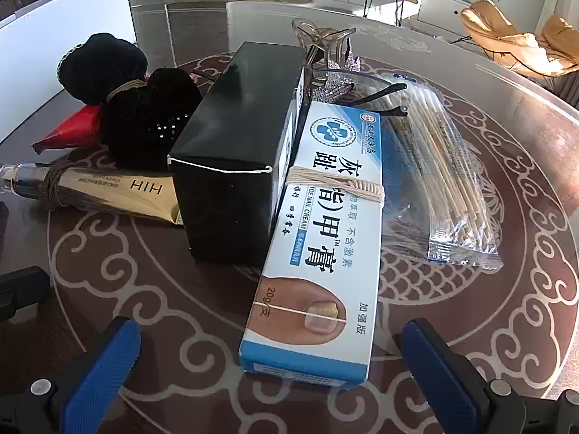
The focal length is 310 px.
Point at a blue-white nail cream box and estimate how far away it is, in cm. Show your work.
Location: (324, 248)
Opposite edges: (272, 235), (380, 253)
Span in pixels = √((380 − 272)² + (253 − 235)²) = 109 px
True span ≈ 3.9 cm
Depth = focal length × true span / span in pixels = 310 × 3.9 / 109 = 11.1 cm
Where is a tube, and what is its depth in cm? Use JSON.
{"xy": [98, 188], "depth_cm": 13.9}
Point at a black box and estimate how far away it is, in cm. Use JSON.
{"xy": [233, 152], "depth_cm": 8.9}
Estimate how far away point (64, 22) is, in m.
0.209
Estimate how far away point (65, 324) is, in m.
0.111
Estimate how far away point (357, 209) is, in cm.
11.6
